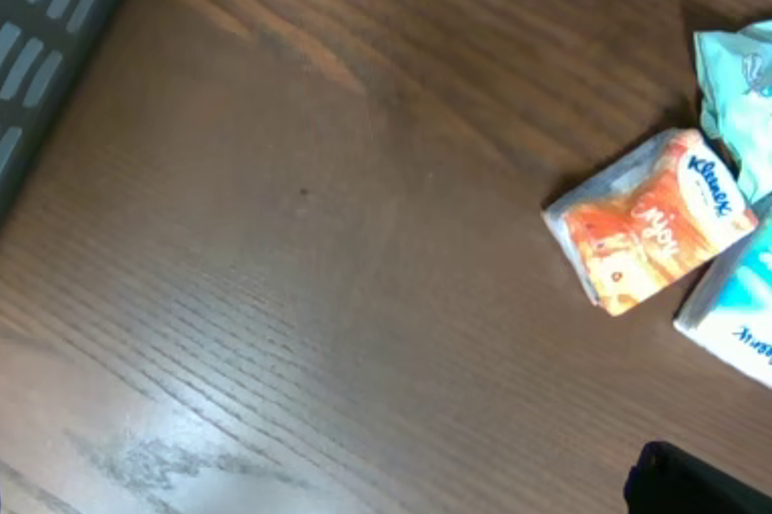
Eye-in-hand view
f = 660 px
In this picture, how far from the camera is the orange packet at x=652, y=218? 271 mm
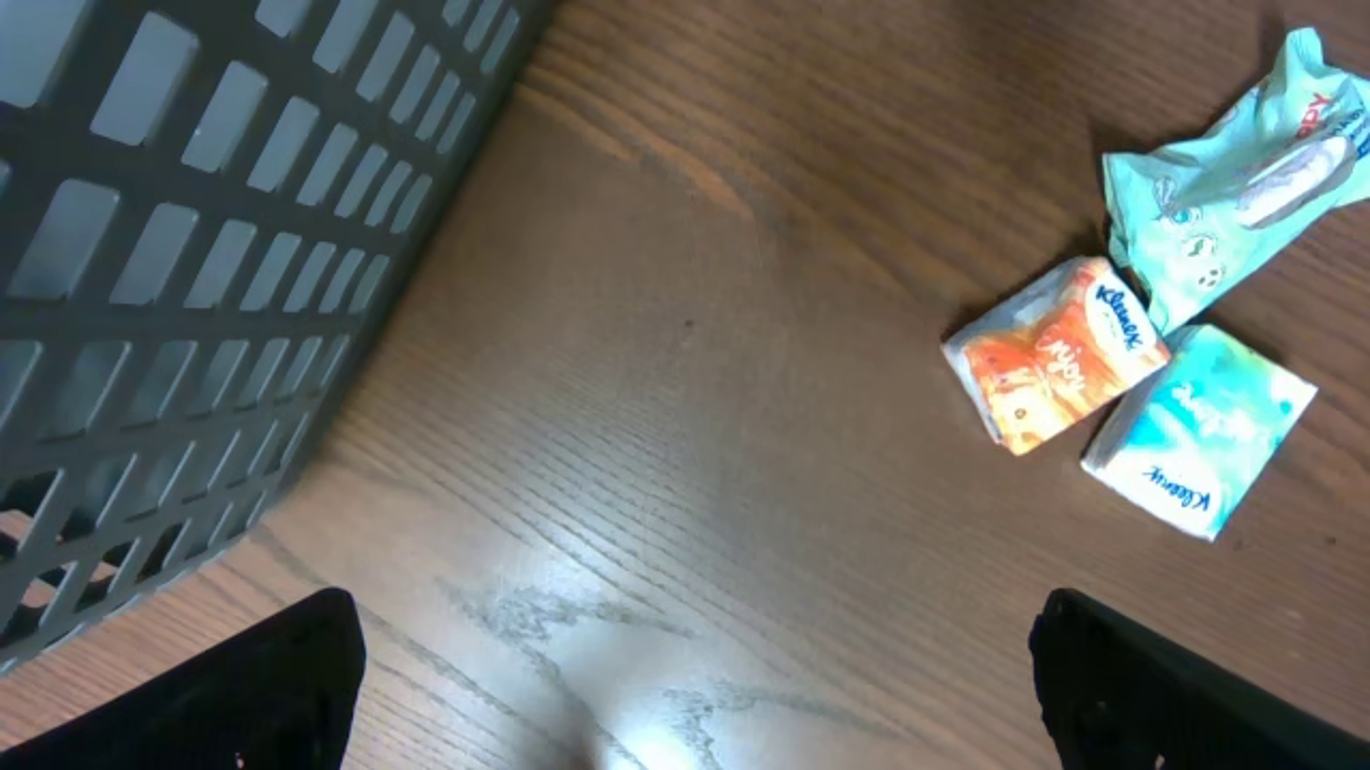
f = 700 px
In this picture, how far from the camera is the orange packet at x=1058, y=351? 272 mm
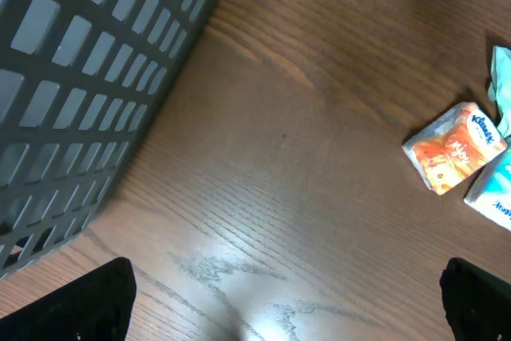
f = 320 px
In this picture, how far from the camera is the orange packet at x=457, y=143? 271 mm
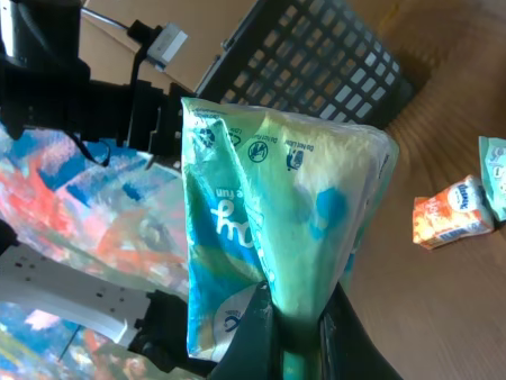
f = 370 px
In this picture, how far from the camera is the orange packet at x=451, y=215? 339 mm
